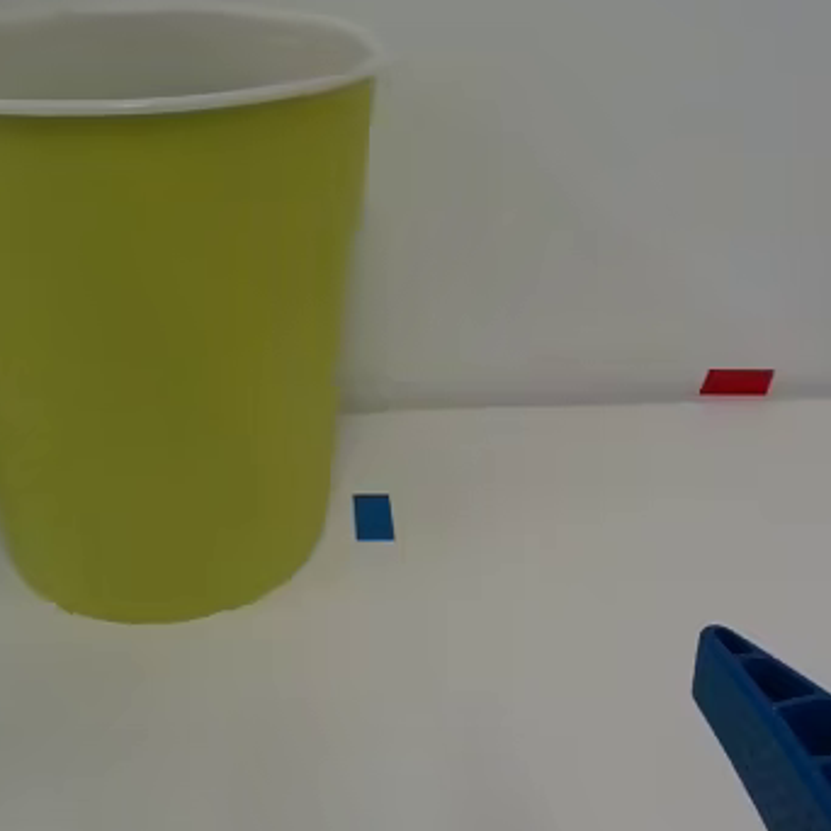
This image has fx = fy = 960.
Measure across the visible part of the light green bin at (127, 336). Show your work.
Real size: about 27.7 cm
Edge pixels: (104, 10), (120, 620)
Size in pixels = sqrt((120 - 104)^2 + (620 - 10)^2) = 610 px
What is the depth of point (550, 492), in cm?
51.3
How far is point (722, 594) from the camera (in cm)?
44.3
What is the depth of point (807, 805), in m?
0.11
